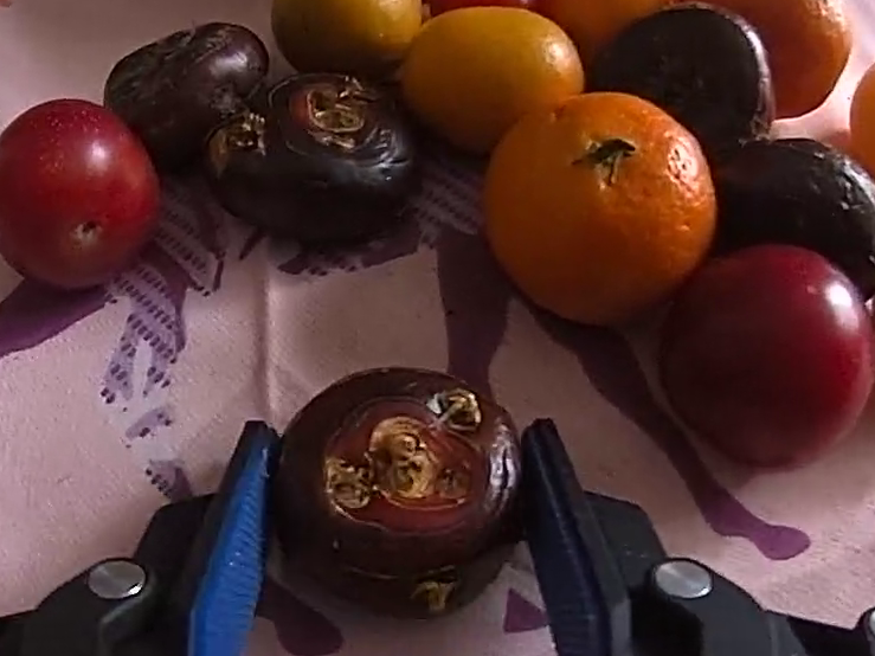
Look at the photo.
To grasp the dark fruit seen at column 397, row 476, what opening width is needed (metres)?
Close to 0.037 metres.
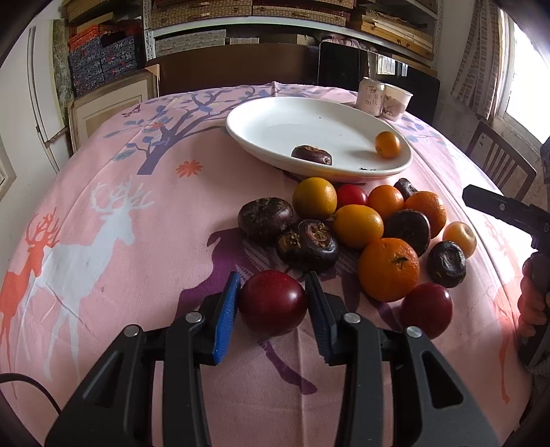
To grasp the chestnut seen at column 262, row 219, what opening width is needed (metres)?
Close to 0.039 metres.
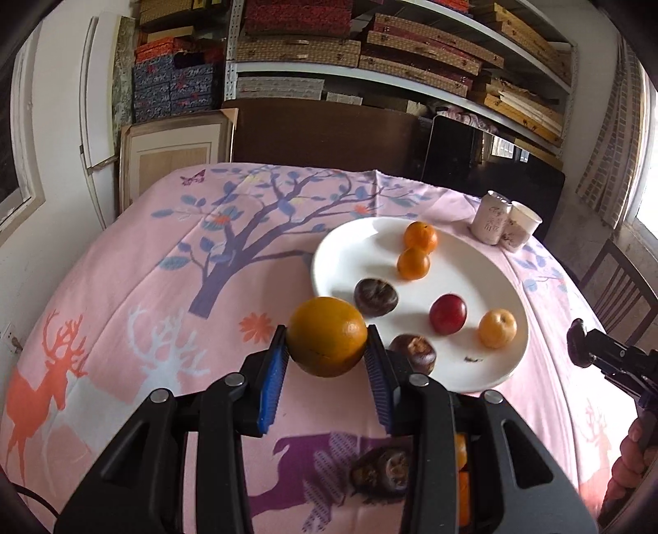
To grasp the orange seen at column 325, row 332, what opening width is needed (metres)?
Close to 0.034 metres.
